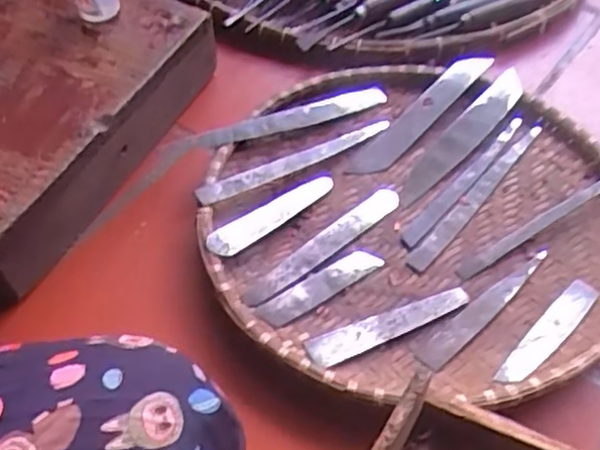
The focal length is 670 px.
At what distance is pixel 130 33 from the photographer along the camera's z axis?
1.888 ft

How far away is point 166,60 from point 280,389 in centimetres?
28.4

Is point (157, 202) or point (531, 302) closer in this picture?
point (531, 302)

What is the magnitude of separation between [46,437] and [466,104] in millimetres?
447

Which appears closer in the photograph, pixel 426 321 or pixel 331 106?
pixel 426 321

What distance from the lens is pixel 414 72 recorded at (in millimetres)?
619

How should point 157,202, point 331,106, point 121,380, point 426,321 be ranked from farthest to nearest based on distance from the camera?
point 331,106 > point 157,202 > point 426,321 > point 121,380

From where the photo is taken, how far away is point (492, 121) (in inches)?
23.23

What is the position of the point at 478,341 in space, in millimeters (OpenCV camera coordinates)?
(127, 83, 473)

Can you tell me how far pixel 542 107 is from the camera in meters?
0.590

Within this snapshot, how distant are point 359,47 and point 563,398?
371mm

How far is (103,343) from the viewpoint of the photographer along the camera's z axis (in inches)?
13.64

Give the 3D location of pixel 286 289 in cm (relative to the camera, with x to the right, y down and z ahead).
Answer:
(-1.0, 4.8, 49.5)

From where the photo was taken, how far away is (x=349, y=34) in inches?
25.92

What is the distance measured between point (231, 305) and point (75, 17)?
0.939 ft

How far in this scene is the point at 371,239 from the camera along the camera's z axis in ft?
1.755

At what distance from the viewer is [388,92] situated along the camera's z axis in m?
0.608

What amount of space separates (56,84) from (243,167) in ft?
0.529

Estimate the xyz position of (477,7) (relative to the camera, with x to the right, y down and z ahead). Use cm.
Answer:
(17.7, -21.6, 66.2)

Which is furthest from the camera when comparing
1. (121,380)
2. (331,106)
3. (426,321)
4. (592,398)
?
(331,106)

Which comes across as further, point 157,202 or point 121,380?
point 157,202

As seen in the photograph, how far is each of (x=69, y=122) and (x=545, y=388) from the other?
38.7cm

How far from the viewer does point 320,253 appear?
1.700ft
